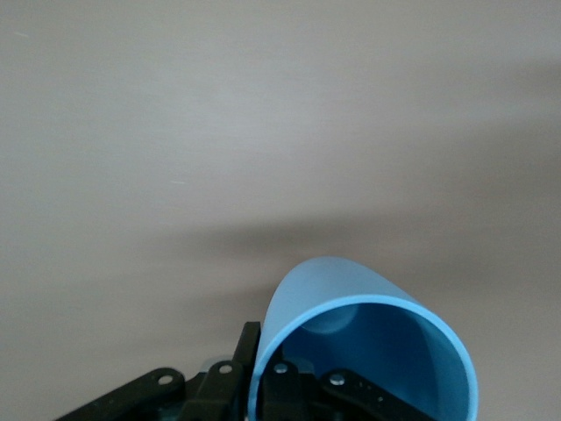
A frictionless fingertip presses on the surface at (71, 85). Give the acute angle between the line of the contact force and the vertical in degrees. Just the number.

0

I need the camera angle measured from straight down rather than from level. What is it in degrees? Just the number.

8

